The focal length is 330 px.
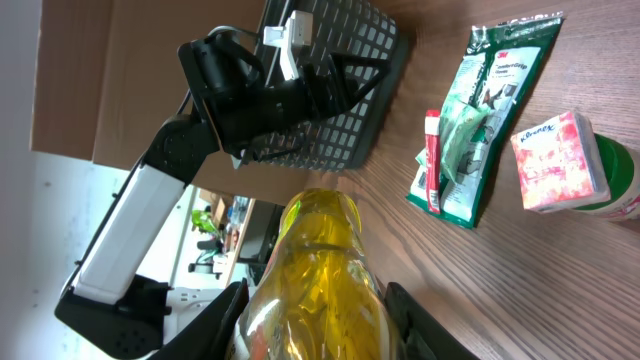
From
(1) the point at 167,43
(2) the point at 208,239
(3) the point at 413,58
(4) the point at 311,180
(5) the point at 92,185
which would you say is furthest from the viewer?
(2) the point at 208,239

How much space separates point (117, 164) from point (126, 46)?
27.7 centimetres

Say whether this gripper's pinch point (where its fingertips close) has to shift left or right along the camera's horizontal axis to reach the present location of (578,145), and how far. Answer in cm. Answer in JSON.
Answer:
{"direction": "right", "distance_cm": 20.3}

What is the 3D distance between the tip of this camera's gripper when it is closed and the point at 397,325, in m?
0.026

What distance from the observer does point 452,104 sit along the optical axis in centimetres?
46.2

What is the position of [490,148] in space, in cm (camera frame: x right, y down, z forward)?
(23.2, -4.1, 43.0)

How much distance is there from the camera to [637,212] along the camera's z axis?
0.909ft

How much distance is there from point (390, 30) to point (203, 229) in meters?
2.087

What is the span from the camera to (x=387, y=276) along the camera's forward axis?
0.585 m

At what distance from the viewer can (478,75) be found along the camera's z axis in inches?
18.70

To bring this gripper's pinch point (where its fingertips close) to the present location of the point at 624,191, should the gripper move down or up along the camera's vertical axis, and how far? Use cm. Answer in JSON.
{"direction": "up", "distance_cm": 2.5}

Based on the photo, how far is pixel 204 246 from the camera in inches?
92.66

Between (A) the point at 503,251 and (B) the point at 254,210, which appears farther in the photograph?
(B) the point at 254,210

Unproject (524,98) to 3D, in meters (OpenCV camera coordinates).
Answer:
(0.270, -0.105, 0.417)

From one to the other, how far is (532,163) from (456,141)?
17.9 cm

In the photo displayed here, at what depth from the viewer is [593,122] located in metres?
0.340

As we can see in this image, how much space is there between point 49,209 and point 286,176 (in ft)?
6.009

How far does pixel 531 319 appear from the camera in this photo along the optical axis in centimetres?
35.3

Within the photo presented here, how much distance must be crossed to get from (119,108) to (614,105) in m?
0.872

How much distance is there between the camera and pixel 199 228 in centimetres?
237.7

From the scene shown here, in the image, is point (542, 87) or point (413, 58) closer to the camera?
point (542, 87)

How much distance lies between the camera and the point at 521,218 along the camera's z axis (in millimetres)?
387

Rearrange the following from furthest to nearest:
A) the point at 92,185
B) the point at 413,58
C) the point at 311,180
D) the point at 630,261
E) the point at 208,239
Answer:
the point at 208,239
the point at 92,185
the point at 311,180
the point at 413,58
the point at 630,261

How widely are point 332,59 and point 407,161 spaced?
31.2 centimetres

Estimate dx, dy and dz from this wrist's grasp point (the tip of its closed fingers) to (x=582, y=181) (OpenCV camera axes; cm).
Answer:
(20.1, -3.3, 14.7)

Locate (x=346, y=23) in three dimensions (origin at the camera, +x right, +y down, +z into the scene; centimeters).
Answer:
(5.6, -29.3, 60.7)

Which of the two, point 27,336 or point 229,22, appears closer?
point 229,22
